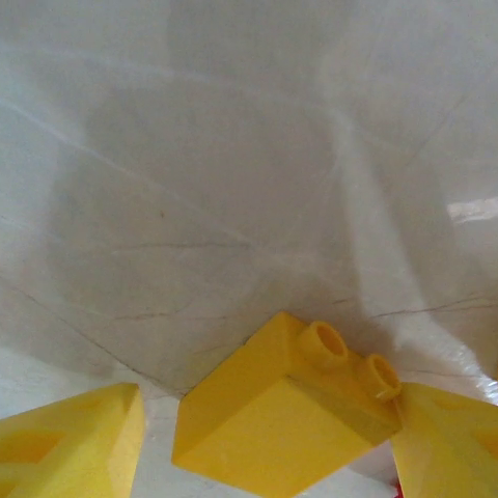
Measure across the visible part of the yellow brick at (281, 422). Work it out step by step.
Real span ≈ 4.2 cm
Edge pixels: (216, 480), (358, 354)
Span in pixels = sqrt((358 - 216)^2 + (480 - 354)^2) = 190 px
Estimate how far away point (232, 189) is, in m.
0.068
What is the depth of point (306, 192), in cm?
6.8
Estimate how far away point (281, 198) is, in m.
0.069
